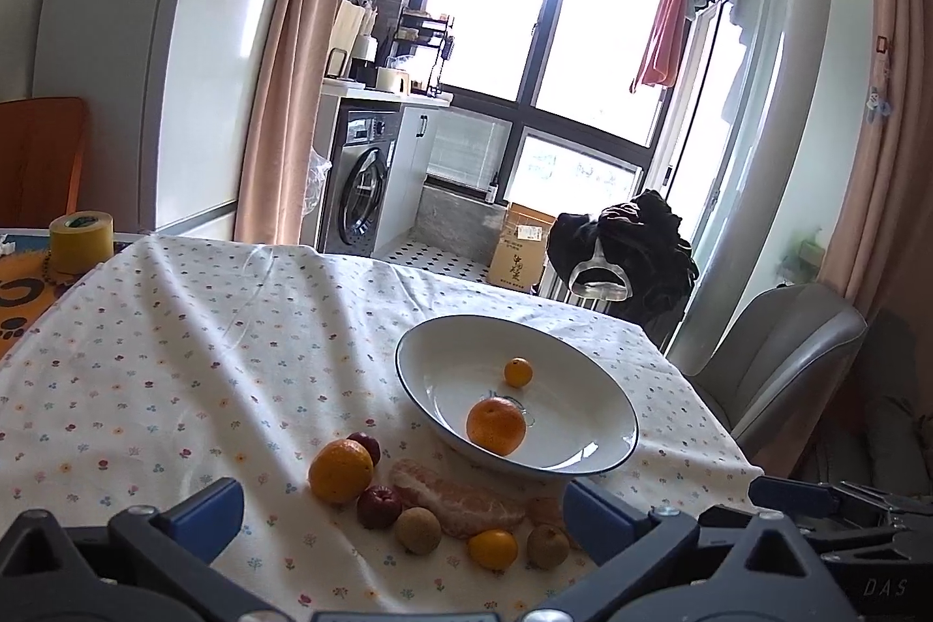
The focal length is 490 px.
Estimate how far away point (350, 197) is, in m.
1.847
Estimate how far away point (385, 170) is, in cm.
210.0
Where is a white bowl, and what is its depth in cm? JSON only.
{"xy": [582, 427], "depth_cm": 40.0}
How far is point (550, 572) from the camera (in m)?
0.275
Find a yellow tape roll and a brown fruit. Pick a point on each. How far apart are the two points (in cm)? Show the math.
Yellow tape roll: at (79, 238), depth ≈ 42.8 cm
Brown fruit: at (416, 527), depth ≈ 26.6 cm
Offset in the image plane ≈ 42.9 cm
Depth offset = 42.8 - 26.6 = 16.2 cm
Total distance = sqrt(offset in the image plane^2 + depth offset^2) = sqrt(42.9^2 + 16.2^2) = 45.9 cm
